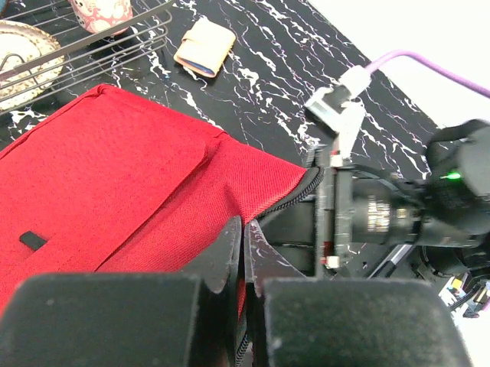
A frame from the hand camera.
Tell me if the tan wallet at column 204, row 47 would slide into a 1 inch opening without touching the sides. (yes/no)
no
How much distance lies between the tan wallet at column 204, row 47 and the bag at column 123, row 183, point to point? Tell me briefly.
Roughly 11.6 inches.
